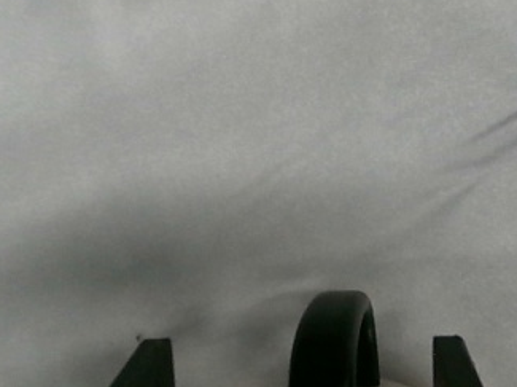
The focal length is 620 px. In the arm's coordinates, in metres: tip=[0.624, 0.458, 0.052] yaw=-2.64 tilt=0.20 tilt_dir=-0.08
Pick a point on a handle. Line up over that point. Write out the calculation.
Handle: at (333, 379)
Where the gripper would land: (303, 359)
Gap right in the picture ≈ 0.012 m
Gap up in the picture ≈ 0.003 m
Picture right, in the arm's axes = (cos(yaw), sin(yaw)) = (cos(-2.64), sin(-2.64)) = (-0.877, -0.481)
Picture up, in the arm's axes = (-sin(yaw), cos(yaw)) = (0.481, -0.877)
Move = gap right * picture right + gap up * picture up = 0.012 * (-0.877, -0.481) + 0.003 * (0.481, -0.877) = (-0.009, -0.008) m
Target = tip + move = (0.624, 0.458) + (-0.009, -0.008) = (0.615, 0.450) m
Distance to move = sqrt((-0.009)^2 + (-0.008)^2) = 0.012 m
Lined up before the move (within 0.02 m)? 0.012 < 0.02, so yes
